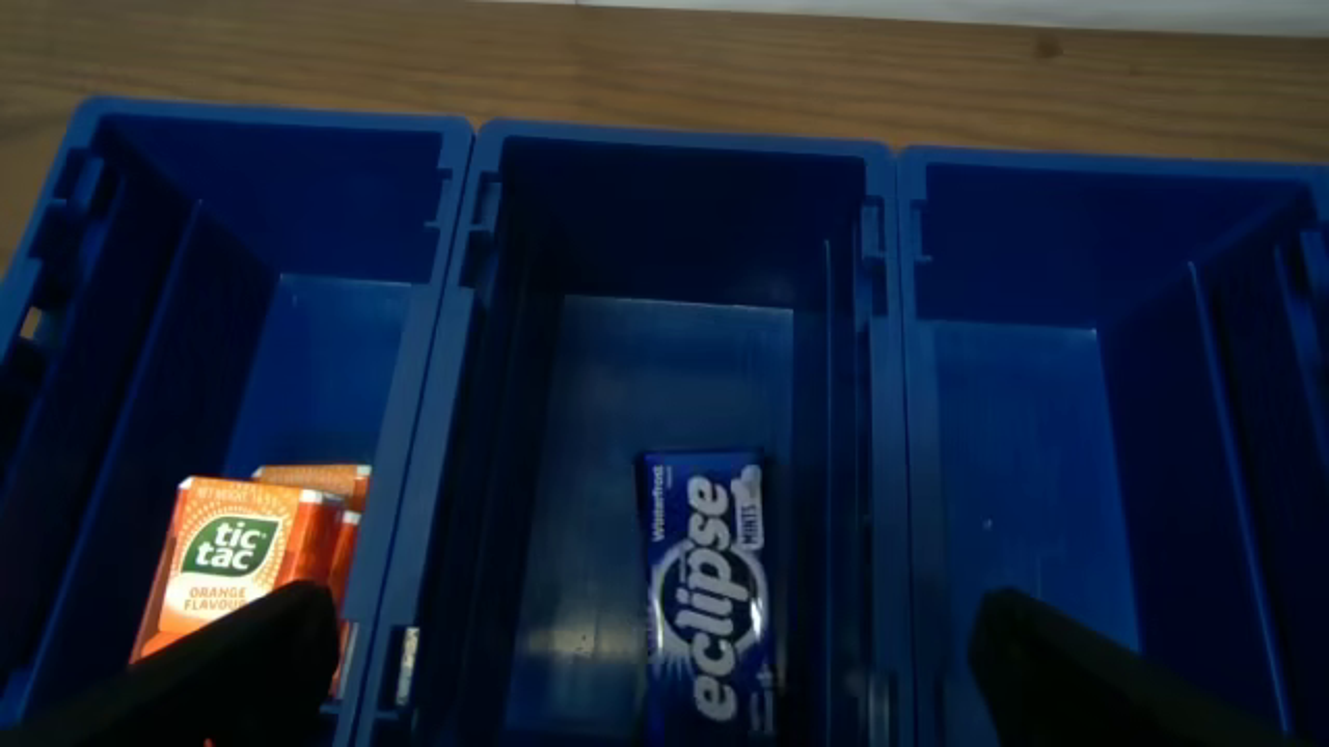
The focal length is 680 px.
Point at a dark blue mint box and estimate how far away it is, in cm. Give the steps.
Location: (702, 521)
Endpoints: (649, 599), (769, 596)
Size in the image = sqrt((769 - 649)^2 + (599 - 596)^2) = 120 px
Physical size: about 3.2 cm
Depth = focal length * physical size / size in the image = 680 * 3.2 / 120 = 18.1 cm
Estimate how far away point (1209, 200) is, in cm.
16.1
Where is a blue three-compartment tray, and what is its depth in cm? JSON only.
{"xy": [1004, 335], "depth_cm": 22.4}
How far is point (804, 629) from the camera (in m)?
0.18
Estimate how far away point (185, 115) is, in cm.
16.4
